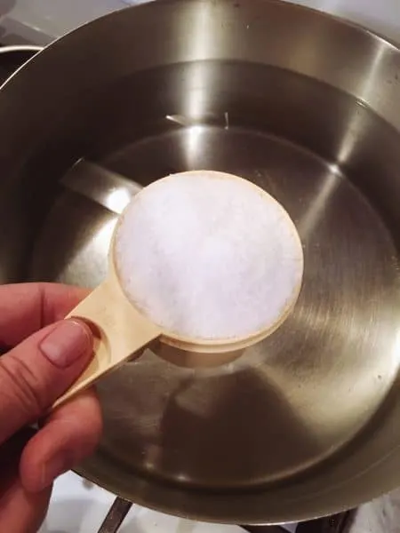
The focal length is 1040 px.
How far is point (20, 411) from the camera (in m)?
0.288
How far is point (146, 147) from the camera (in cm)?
43.2
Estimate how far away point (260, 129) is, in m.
0.437
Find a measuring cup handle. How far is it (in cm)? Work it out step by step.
Location: (110, 333)
Edge pixels: (53, 408), (124, 295)
Apparent size = √((124 - 53)² + (408 - 295)²) = 133 px
Physical size ≈ 4.1 cm
Depth = focal length · physical size / apparent size = 1040 · 4.1 / 133 = 32.1 cm
